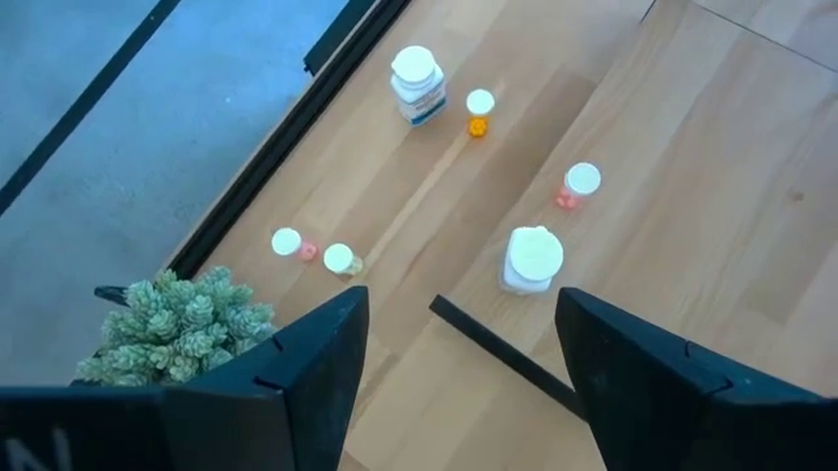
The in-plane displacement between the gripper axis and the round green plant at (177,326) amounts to 208 mm to the left and 125 mm down.
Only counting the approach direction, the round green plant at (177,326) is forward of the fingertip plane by 196 mm.
